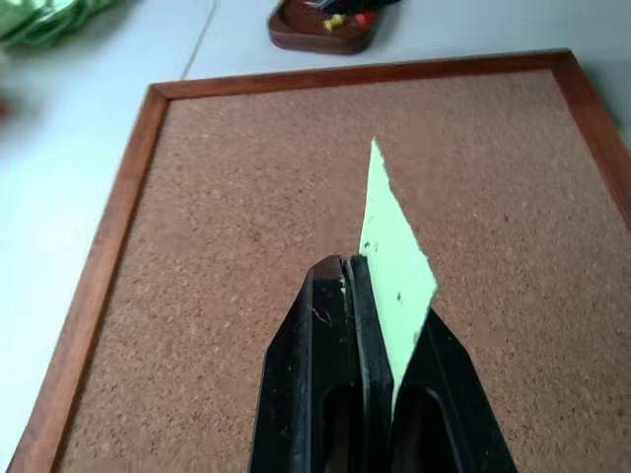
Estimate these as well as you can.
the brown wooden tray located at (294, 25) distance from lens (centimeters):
30.9
